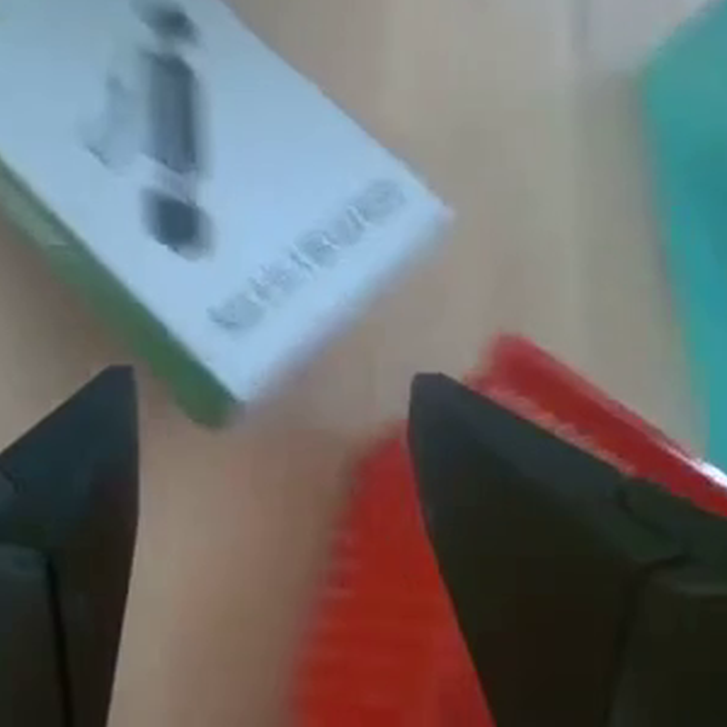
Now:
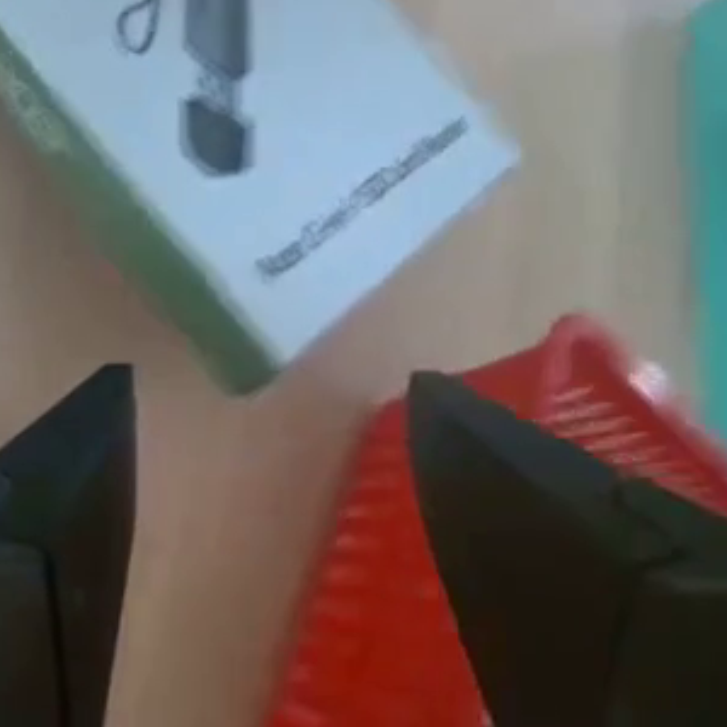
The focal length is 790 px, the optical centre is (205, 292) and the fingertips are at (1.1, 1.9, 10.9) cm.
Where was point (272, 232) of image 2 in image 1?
[226, 291]
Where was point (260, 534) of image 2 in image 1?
[265, 559]
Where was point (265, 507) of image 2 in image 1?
[267, 534]
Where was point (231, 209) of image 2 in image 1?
[192, 271]
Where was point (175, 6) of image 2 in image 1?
[135, 119]
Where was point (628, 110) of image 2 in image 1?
[582, 150]
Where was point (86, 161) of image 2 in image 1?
[70, 250]
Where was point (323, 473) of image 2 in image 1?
[321, 501]
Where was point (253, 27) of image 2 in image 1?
[203, 131]
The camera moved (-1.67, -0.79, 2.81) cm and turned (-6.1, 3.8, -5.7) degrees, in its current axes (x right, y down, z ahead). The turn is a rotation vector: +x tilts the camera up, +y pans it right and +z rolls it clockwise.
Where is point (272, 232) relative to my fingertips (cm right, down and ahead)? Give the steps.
Match in image 1: (226, 291)
Lens distortion: small
With the camera's turn undone = (226, 291) rotated by (6.1, -3.8, 5.7) degrees = (178, 206)
Shift in x = 178 - 272 = -94 px
Pixels from centre = 178 - 205 = -27 px
Depth = (focal length * move right - pixels from centre * move ahead) / shift = (790 * (-1.67) - (-27) * 2.81) / (-94) = (-1319.3 - (-75.87)) / (-94) = -1243.43 / (-94) = 13.2 cm
Right of the camera = (x - centre x) * depth / focal length = (272 - 205) * 13.2 / 790 = 1.1 cm
Down from the camera = (y - centre y) * depth / focal length = (232 - 292) * 13.2 / 790 = -1.0 cm
Offset = (right, down, depth) - fingertips = (1.1, -1.0, 13.2) - (1.1, 1.9, 10.9) = (0.0, -2.9, 2.3) cm
Would the fingertips close on that exact spot? no
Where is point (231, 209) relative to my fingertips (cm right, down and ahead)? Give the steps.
Match in image 1: (192, 271)
Lens distortion: small
With the camera's turn undone = (192, 271) rotated by (6.1, -3.8, 5.7) degrees = (146, 182)
Shift in x = 146 - 231 = -85 px
Pixels from centre = 146 - 205 = -59 px
Depth = (focal length * move right - pixels from centre * move ahead) / shift = (790 * (-1.67) - (-59) * 2.81) / (-85) = (-1319.3 - (-165.79)) / (-85) = -1153.51 / (-85) = 13.6 cm
Right of the camera = (x - centre x) * depth / focal length = (231 - 205) * 13.6 / 790 = 0.4 cm
Down from the camera = (y - centre y) * depth / focal length = (209 - 292) * 13.6 / 790 = -1.4 cm
Offset = (right, down, depth) - fingertips = (0.4, -1.4, 13.6) - (1.1, 1.9, 10.9) = (-0.7, -3.3, 2.7) cm
Would the fingertips close on that exact spot? no
